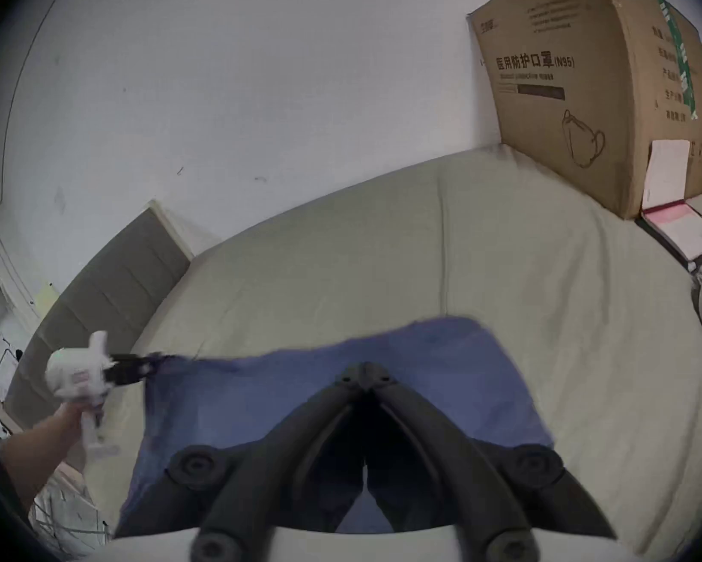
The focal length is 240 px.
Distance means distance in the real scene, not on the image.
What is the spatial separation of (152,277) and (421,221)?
1099mm

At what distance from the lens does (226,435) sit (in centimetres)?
28.2

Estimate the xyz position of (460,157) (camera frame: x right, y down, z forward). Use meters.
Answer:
(0.366, -0.409, 0.689)

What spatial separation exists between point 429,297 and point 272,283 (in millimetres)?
360

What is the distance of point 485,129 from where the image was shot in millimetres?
672

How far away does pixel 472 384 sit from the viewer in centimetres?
22.3

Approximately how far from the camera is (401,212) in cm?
54.8

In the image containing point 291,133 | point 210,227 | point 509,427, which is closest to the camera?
point 509,427

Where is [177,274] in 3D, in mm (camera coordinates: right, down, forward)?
(-840, -19, 985)

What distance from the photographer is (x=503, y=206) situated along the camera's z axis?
415mm

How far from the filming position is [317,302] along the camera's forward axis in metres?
0.428

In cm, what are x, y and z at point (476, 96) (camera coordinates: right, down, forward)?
(43.0, -63.3, 59.8)

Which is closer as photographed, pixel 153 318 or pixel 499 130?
pixel 499 130

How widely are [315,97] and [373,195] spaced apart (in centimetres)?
40.8

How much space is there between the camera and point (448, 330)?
0.283m

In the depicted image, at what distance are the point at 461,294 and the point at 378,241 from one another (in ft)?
0.738

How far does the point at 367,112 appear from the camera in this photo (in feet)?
2.244

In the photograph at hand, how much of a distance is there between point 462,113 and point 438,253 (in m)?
0.634

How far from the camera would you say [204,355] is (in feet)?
1.458

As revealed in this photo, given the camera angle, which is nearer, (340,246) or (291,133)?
(340,246)

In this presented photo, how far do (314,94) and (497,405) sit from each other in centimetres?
91.4

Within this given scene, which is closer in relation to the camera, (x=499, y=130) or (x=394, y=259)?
(x=394, y=259)

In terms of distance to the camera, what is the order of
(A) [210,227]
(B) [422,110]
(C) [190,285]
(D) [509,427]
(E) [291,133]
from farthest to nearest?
(A) [210,227]
(C) [190,285]
(E) [291,133]
(B) [422,110]
(D) [509,427]
